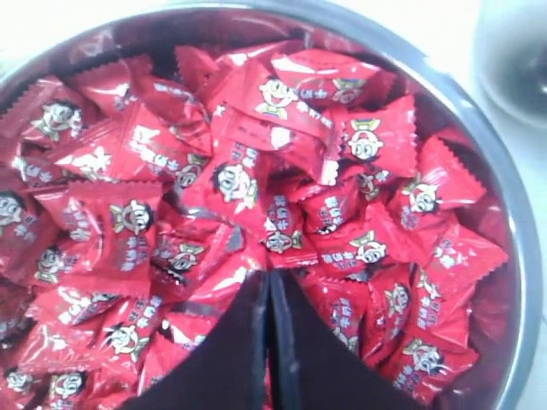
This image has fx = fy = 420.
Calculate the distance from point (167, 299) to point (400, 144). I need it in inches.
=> 4.4
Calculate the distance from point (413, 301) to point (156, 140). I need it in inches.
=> 4.8
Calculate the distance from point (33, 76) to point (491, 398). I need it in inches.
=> 7.9
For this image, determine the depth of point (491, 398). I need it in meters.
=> 0.161
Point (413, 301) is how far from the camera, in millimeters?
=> 178
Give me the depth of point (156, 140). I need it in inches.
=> 6.1
